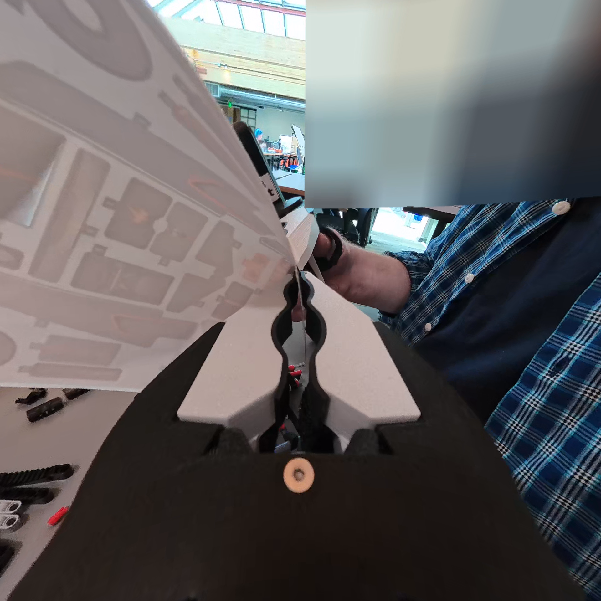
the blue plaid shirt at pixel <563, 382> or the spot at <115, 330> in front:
the spot at <115, 330>
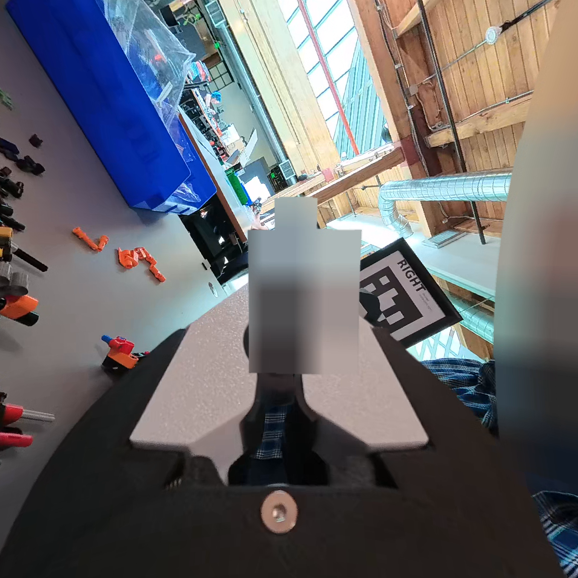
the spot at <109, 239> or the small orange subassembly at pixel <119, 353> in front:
the small orange subassembly at pixel <119, 353>
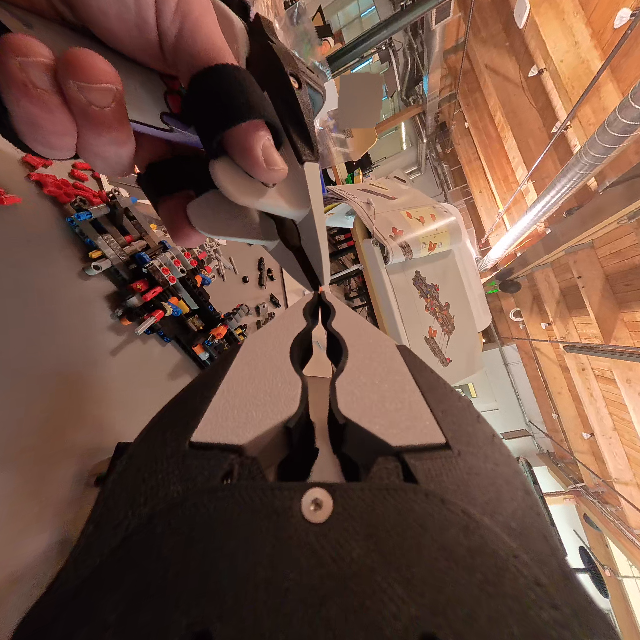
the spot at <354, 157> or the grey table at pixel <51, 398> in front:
the grey table at pixel <51, 398>
